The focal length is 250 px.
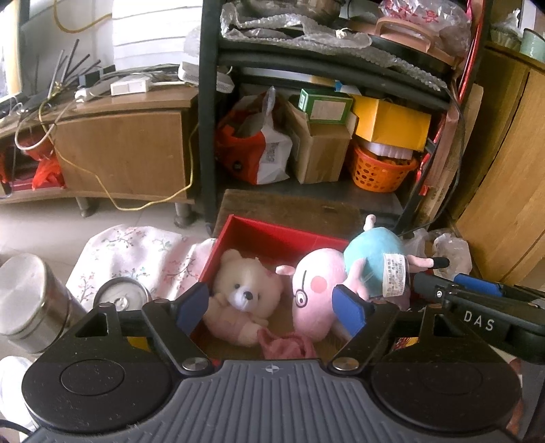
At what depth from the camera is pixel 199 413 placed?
42 mm

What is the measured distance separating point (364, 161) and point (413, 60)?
0.337m

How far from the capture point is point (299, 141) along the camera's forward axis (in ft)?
2.083

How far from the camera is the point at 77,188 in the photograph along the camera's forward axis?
1.929ft

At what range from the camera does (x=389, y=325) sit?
78 mm

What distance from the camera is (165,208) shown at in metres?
0.755

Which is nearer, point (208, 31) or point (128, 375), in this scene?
point (128, 375)

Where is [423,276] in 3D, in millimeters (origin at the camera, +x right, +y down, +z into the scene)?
(119, 37, 173)

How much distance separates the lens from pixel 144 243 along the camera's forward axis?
0.344 metres

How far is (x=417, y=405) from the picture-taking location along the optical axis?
0.130ft

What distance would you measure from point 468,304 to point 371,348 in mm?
107

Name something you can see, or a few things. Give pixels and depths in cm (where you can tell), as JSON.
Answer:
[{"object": "black rack", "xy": [208, 112], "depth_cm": 46.6}, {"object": "wooden board", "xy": [290, 208], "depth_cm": 46.4}, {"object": "red box", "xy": [273, 235], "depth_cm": 32.3}, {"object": "floral cloth", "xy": [136, 252], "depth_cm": 33.1}, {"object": "pale tiled floor", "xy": [37, 225]}, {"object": "low wooden cabinet", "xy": [123, 153], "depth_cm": 52.2}]

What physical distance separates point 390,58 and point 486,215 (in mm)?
533

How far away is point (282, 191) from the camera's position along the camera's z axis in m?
0.673

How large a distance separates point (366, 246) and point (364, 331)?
189 millimetres

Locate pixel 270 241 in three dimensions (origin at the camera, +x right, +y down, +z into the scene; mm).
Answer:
(-1, 16, 328)

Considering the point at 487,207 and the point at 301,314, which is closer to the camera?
the point at 301,314

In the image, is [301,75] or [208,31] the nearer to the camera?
[208,31]
